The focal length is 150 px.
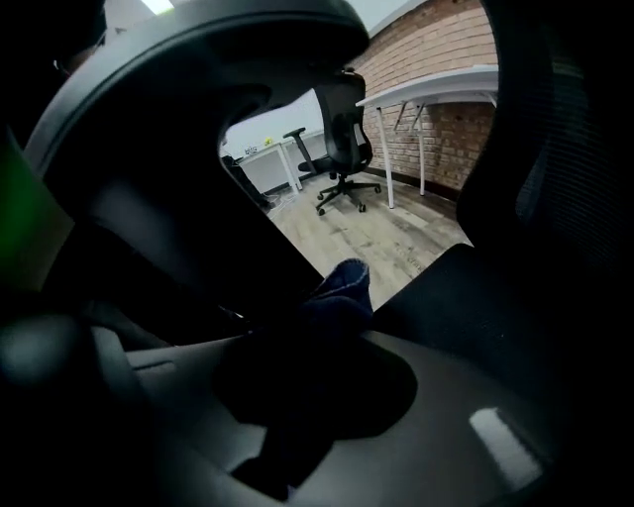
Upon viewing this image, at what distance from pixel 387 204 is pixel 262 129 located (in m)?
2.35

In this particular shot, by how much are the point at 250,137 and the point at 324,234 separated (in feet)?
7.46

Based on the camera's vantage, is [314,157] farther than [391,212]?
Yes

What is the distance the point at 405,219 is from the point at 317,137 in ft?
7.54

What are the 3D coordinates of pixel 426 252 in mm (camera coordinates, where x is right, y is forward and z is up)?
(537, 672, 8)

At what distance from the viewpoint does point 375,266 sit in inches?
28.23

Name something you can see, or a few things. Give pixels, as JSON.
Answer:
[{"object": "dark cloth", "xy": [343, 286]}]

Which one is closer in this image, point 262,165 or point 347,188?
point 347,188

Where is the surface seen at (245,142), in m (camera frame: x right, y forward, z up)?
(-1.235, 1.950, 1.818)

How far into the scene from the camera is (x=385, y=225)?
933 mm

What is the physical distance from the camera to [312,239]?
1074mm

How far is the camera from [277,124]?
6.377 ft

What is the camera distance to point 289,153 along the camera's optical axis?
2.26 metres

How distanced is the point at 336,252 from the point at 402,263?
0.38m

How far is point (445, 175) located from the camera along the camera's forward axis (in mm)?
862

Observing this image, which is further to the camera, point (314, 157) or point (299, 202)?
point (314, 157)

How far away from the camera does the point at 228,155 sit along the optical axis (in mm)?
1304

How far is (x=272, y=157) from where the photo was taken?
7.445 ft
